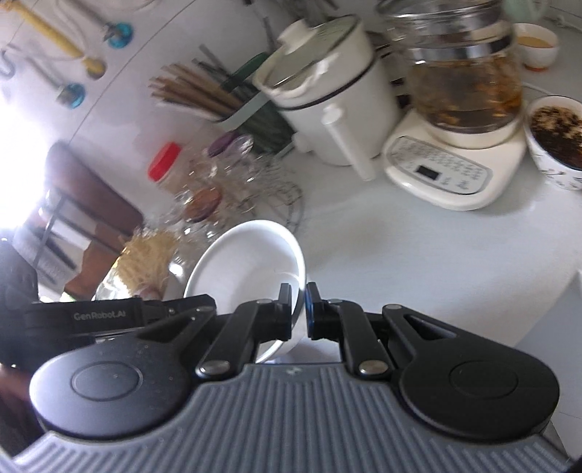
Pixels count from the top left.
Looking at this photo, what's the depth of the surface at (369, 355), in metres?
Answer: Around 0.060 m.
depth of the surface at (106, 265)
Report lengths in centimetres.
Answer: Around 54.5 cm.
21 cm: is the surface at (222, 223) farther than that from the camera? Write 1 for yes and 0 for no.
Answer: 1
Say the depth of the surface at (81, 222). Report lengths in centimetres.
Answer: Around 42.1 cm.
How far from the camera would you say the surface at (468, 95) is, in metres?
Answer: Around 0.211 m.
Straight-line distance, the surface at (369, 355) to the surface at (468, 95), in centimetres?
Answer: Around 27.3 cm.
